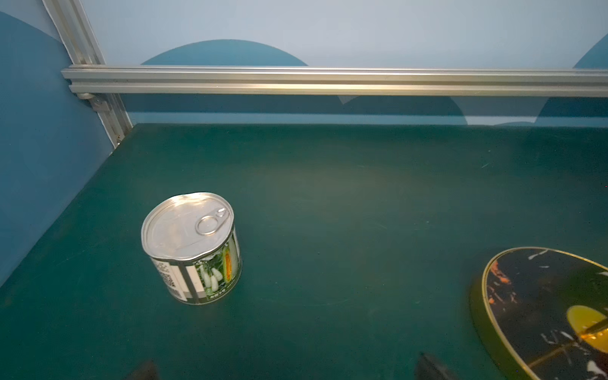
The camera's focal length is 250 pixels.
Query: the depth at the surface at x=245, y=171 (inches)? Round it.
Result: Around 14 in.
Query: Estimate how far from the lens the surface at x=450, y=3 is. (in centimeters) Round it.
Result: Around 41 cm.
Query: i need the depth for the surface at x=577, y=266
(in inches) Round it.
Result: Around 10 in.
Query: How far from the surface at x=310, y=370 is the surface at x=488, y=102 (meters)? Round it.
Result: Around 0.48 m.
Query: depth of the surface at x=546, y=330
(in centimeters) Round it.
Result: Around 19 cm.
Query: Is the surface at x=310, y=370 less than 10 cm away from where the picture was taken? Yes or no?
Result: No.
